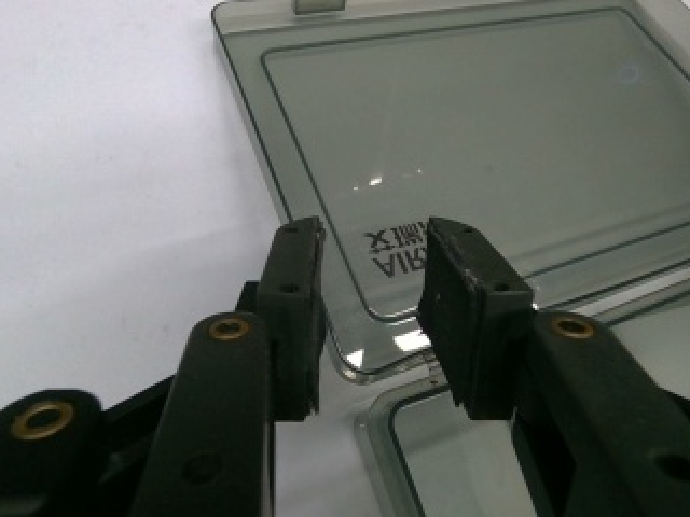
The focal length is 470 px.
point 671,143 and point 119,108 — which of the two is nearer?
point 119,108

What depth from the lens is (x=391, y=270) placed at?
0.482ft

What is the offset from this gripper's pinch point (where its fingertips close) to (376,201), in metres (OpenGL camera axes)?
(0.006, 0.014, -0.047)

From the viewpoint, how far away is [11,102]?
0.142 metres

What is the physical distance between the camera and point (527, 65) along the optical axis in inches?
7.52

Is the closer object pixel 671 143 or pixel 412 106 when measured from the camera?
pixel 412 106

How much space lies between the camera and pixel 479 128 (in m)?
0.175

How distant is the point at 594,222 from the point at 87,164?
0.563 feet

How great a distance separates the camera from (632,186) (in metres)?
0.179

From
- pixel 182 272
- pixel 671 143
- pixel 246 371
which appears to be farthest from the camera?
pixel 671 143

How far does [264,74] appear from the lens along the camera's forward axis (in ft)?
0.531

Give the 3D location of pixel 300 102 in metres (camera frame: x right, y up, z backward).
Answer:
(-0.015, 0.054, -0.161)

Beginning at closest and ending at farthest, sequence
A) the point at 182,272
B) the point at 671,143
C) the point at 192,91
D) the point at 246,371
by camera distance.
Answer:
1. the point at 246,371
2. the point at 182,272
3. the point at 192,91
4. the point at 671,143

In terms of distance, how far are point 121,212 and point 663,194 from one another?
0.639 ft

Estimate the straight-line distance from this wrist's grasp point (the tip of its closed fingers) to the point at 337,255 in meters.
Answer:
0.037

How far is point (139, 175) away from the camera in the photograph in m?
0.144

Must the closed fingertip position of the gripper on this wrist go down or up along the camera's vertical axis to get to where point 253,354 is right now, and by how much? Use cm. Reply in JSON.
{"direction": "down", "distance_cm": 1.8}

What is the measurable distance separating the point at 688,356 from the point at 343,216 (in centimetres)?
12.7

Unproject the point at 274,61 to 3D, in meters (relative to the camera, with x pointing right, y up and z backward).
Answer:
(-0.025, 0.069, -0.164)

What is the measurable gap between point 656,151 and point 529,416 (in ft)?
0.539

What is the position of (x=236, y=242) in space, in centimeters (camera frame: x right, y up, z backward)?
(-3.3, 0.5, -14.3)

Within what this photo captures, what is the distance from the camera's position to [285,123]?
0.515ft

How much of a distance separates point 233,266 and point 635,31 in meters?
0.213

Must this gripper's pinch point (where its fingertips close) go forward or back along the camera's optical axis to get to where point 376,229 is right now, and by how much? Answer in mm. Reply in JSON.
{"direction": "forward", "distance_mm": 44}

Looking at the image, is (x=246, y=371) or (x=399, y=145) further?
(x=399, y=145)

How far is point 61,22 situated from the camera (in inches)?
6.11

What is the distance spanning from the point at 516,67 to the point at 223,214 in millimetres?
133
